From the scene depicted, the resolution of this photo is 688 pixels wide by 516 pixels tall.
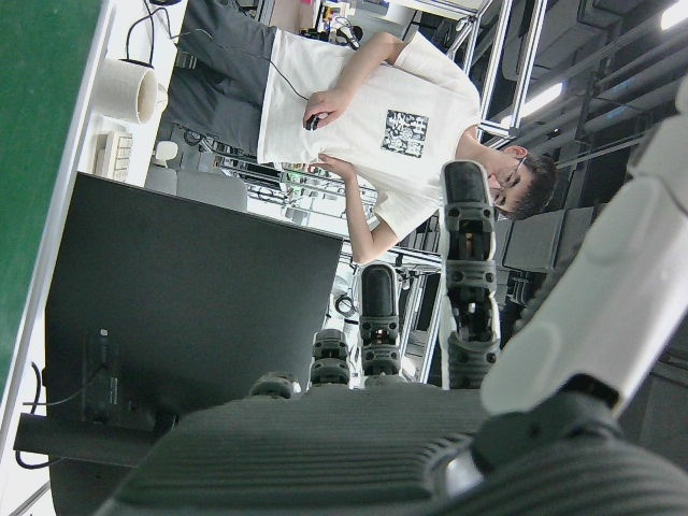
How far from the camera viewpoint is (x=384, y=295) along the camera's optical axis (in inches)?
9.09

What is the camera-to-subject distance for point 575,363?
7.6 cm

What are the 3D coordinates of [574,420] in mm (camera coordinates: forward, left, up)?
(69, -32, -22)

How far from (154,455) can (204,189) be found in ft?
5.618

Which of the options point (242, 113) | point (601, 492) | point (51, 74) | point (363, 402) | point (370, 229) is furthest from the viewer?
point (370, 229)

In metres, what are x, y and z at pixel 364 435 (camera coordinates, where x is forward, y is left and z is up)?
(0.091, -0.004, -0.032)

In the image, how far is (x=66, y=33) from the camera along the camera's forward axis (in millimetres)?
171

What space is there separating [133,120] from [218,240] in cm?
32.9

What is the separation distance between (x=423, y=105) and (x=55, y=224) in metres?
1.364

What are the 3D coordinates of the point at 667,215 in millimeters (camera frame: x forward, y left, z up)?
(78, -50, 7)

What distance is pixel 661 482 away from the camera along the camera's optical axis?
0.211 feet

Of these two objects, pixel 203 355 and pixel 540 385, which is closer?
pixel 540 385

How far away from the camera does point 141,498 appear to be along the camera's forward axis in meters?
0.078

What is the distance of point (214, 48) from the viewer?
1328 millimetres

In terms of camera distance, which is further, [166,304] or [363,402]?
[166,304]

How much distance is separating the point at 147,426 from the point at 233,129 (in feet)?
3.282

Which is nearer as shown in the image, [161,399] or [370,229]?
[161,399]

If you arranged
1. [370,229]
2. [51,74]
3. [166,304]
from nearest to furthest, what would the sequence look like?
[51,74]
[166,304]
[370,229]

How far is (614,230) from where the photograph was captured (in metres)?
0.081

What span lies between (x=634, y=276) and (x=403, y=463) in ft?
0.154

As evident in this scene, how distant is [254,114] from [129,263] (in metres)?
0.959

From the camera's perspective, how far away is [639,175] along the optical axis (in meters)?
0.083

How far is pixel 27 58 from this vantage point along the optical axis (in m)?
0.153
